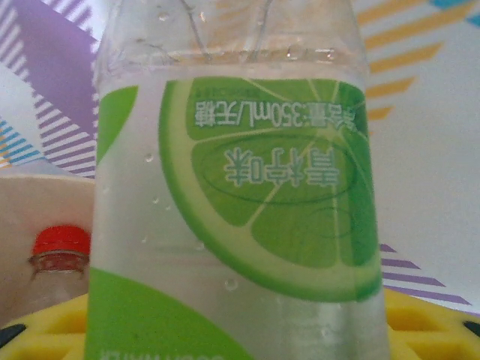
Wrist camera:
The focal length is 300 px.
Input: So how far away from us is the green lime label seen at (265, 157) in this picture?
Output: 52mm
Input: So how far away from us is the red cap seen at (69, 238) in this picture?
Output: 170mm
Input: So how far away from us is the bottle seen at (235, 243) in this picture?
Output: 49mm
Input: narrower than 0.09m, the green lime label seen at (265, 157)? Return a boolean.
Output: True
